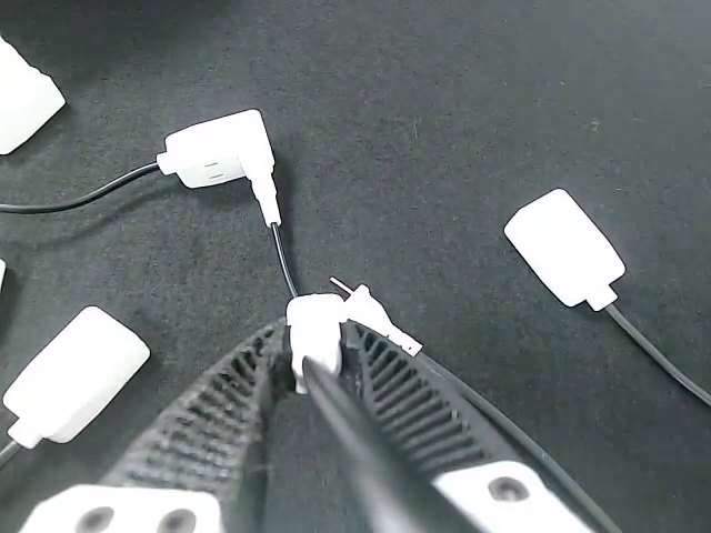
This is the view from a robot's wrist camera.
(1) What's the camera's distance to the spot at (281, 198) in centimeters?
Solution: 26.2 cm
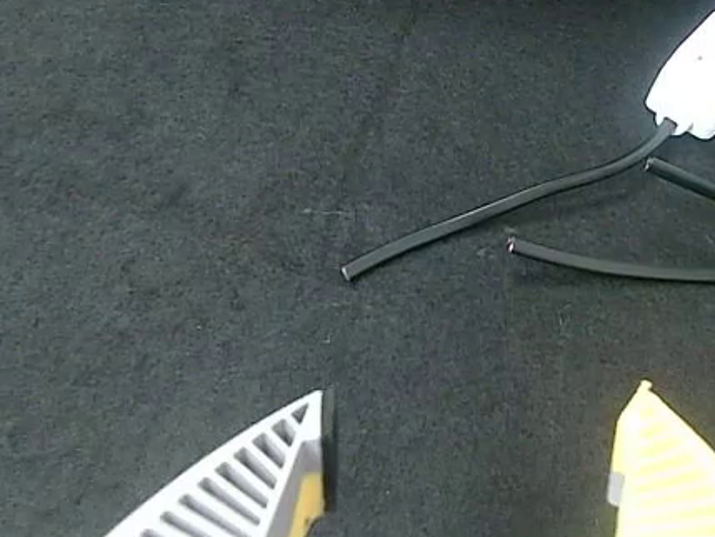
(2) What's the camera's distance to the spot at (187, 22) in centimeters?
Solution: 28.9 cm
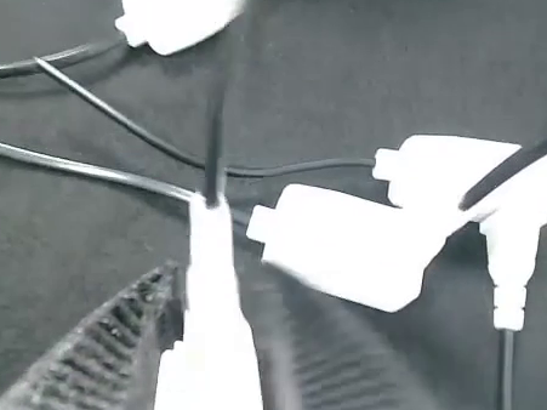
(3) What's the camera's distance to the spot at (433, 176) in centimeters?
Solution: 18.3 cm
